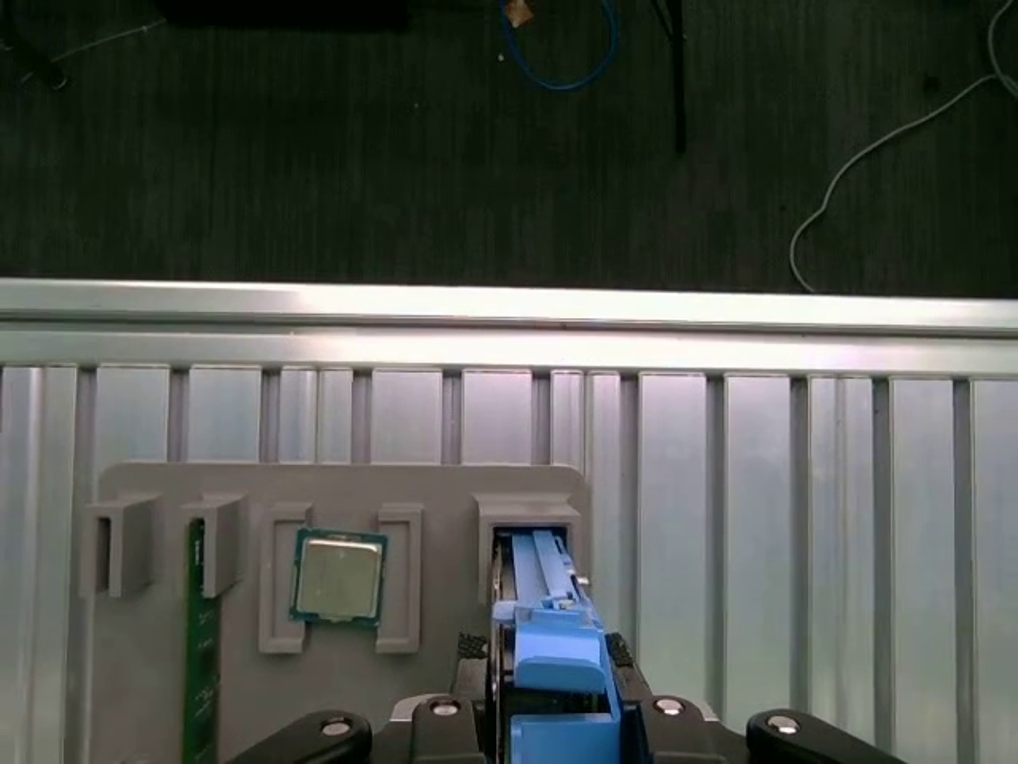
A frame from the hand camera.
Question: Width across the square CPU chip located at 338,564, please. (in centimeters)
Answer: 3.4cm

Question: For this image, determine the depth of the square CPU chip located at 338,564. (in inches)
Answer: 10.0in

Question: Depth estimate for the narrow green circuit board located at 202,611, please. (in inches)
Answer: 9.7in

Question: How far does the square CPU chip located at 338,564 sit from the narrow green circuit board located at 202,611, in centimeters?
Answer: 5.5cm

